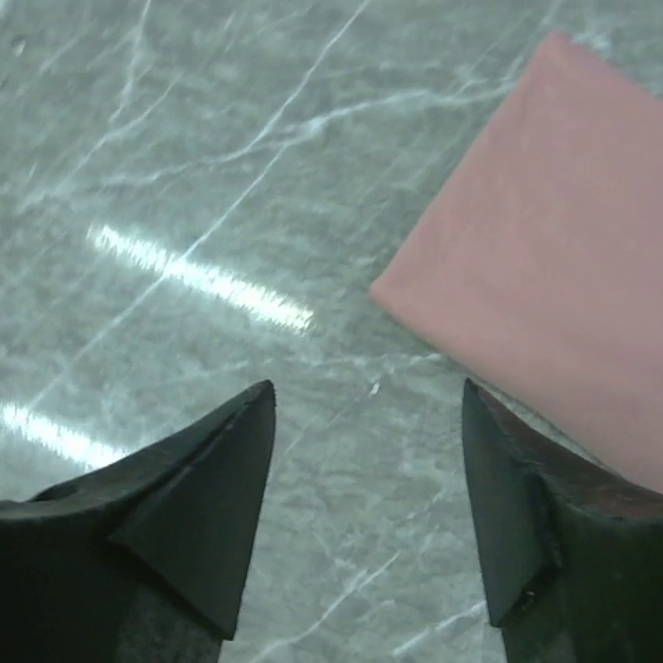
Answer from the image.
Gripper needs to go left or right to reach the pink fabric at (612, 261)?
Right.
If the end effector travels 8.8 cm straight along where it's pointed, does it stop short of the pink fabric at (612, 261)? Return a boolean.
True
